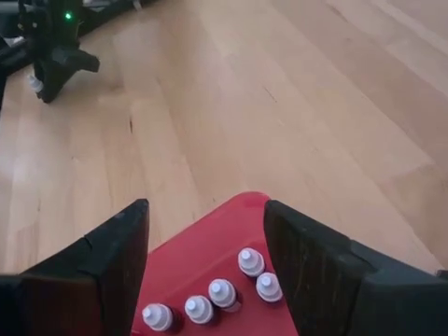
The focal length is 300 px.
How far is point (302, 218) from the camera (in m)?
0.088
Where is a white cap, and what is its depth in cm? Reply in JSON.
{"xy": [268, 285], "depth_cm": 19.6}
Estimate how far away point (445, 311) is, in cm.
4.0
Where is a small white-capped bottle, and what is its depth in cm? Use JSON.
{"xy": [222, 290], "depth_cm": 20.3}
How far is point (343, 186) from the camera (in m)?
0.253
